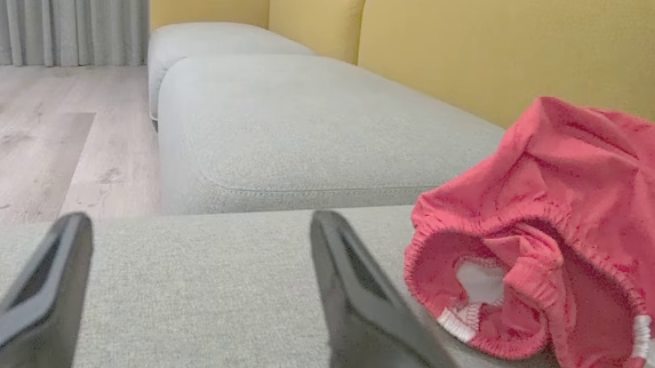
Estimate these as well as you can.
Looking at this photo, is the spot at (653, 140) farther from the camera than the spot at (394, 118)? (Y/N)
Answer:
N
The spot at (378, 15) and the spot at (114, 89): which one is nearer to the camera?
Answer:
The spot at (378, 15)
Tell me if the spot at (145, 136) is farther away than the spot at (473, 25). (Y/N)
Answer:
Y
